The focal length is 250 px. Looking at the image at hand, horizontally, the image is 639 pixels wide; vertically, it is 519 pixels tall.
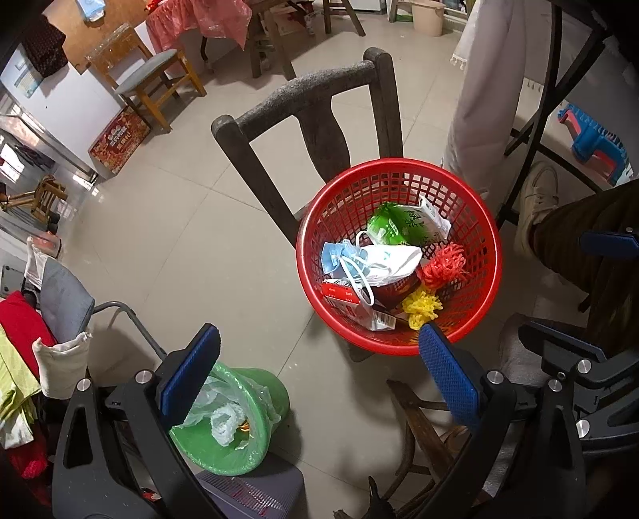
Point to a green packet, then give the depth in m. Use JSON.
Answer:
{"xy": [393, 228], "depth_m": 0.322}

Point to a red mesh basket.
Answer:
(476, 273)

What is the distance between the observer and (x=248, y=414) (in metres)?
0.361

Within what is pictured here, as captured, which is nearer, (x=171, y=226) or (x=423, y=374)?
(x=423, y=374)

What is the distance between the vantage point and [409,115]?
2.781 ft

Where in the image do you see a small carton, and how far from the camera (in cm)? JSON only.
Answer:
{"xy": [352, 300], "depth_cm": 22.1}

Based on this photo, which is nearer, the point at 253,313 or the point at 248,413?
the point at 248,413

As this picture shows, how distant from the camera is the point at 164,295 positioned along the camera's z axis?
77.4 cm

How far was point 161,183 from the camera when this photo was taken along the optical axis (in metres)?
0.996

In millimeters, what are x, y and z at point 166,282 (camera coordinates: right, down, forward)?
(-574, 98, 788)

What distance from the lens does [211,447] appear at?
383mm

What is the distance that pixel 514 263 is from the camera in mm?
583

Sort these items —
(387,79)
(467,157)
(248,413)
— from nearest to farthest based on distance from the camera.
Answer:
(387,79) < (467,157) < (248,413)

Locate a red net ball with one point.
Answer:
(443, 266)

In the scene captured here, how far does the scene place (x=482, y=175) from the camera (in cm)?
33.3

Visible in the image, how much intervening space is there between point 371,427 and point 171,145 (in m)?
1.560

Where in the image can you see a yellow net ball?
[421, 306]

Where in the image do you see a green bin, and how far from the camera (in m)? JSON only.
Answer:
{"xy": [228, 435], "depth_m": 0.371}

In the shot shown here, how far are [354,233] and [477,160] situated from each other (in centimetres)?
22.8

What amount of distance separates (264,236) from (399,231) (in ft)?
1.714

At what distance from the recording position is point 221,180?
897 mm

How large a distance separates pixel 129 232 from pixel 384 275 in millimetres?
1228

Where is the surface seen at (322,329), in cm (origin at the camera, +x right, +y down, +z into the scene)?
(0.5, 19.6, 63.9)
